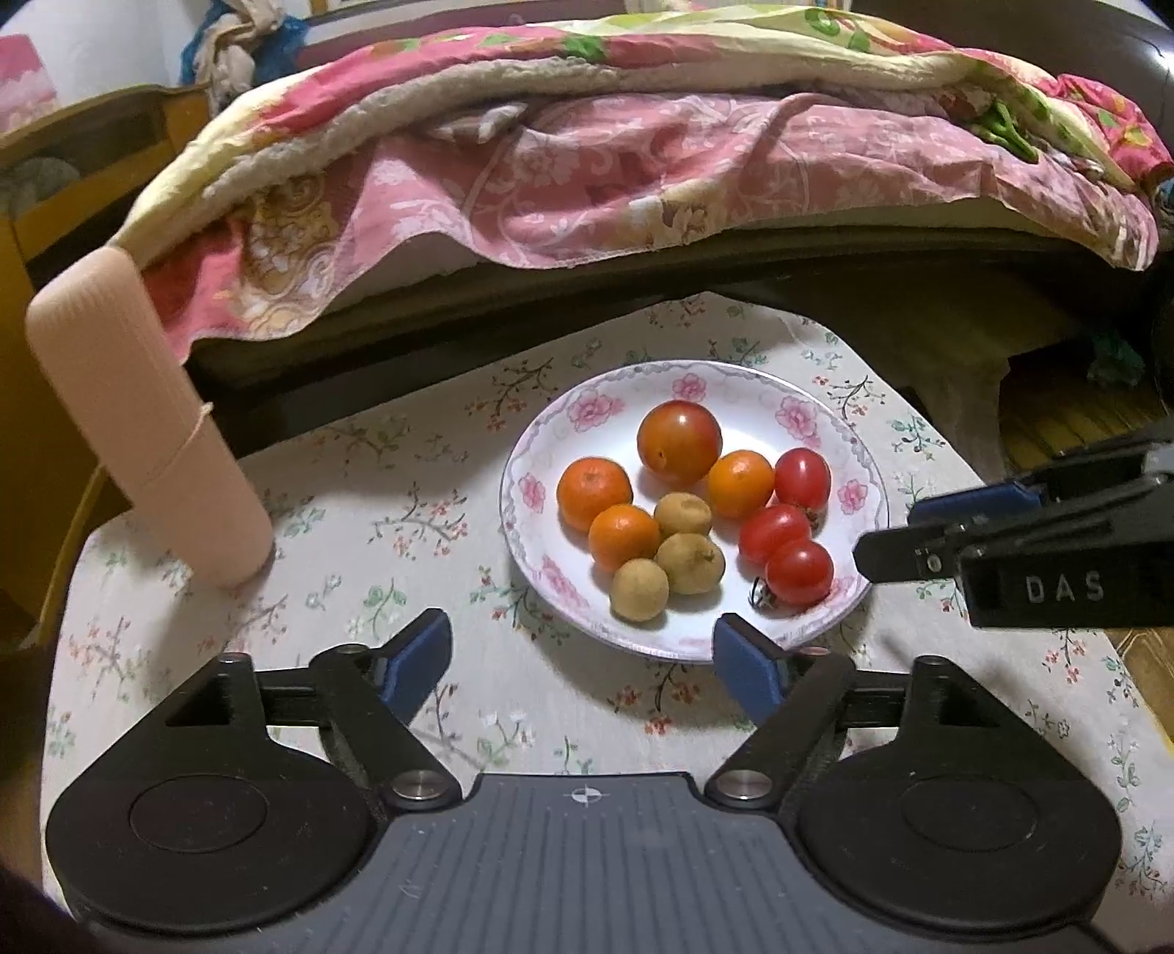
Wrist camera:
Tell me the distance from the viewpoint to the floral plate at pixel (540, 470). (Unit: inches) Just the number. 10.6
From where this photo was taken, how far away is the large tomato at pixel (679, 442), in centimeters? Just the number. 25.4
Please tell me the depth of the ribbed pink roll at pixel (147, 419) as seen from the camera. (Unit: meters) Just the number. 0.176
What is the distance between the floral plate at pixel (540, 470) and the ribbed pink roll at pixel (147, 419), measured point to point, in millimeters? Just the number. 188
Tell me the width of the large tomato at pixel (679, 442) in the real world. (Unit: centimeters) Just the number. 4.0
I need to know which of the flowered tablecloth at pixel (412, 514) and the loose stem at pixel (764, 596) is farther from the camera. flowered tablecloth
